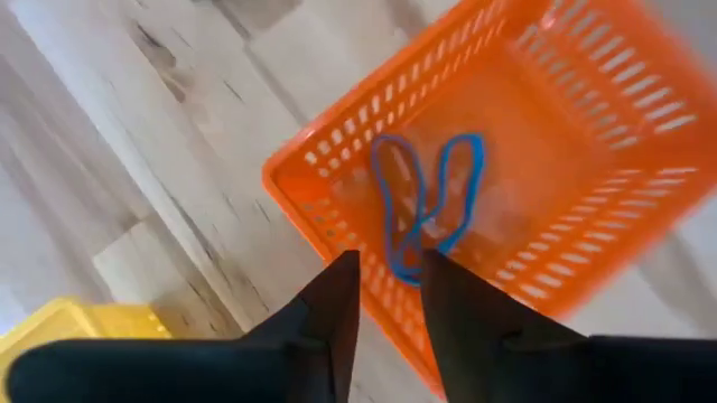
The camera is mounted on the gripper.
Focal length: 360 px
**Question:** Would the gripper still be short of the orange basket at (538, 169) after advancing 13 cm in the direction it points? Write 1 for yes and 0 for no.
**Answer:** 0

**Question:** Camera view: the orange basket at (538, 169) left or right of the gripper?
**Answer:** right

